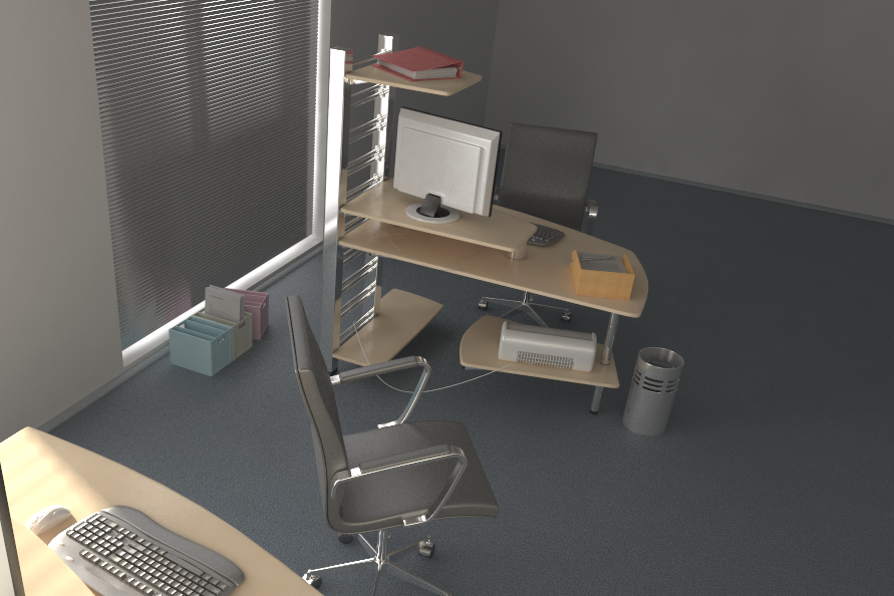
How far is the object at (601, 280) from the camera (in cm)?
387.5
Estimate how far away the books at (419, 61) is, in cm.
383.7
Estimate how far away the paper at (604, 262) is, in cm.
385.6
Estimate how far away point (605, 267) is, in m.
3.816
